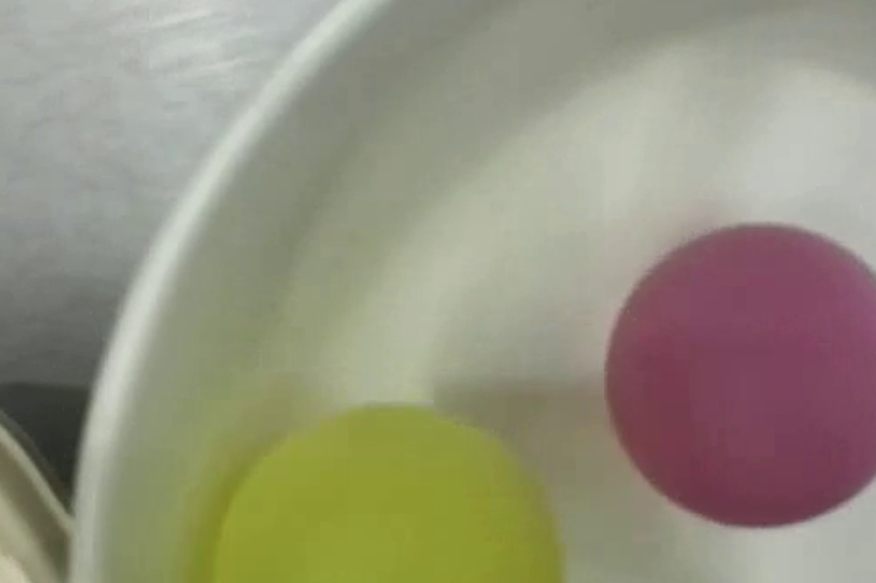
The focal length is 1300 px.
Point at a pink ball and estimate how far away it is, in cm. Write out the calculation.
Location: (764, 375)
Edge pixels: (760, 226), (760, 525)
Size in pixels = 525 - 226 = 299 px
True size ≈ 4.3 cm
Distance = focal length * true size / size in pixels = 1300 * 4.3 / 299 = 18.7 cm
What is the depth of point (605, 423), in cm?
19.0
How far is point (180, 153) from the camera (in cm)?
19.0
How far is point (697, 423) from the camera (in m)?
0.186
